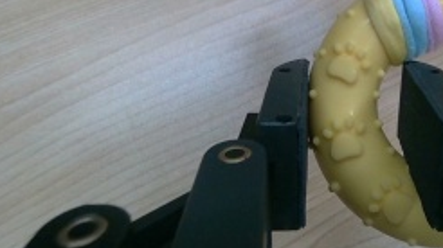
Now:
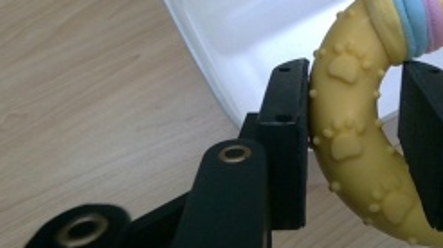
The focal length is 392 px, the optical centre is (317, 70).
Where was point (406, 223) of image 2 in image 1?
on the gripper
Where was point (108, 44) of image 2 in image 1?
out of view
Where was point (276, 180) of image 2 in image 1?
on the gripper
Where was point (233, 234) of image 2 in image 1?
on the gripper
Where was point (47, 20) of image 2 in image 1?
out of view
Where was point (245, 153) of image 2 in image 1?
on the gripper
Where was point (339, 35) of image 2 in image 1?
moved
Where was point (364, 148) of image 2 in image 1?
moved
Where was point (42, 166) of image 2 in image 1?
out of view
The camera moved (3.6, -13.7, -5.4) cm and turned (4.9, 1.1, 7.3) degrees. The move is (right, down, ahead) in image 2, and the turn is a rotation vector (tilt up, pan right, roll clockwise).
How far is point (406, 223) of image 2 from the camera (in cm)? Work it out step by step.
Match in image 1: it moves with the camera, so can't triangulate
Depth ≈ 8.3 cm
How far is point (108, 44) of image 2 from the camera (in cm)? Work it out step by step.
Match in image 1: out of view, so can't triangulate
Depth ≈ 32.3 cm
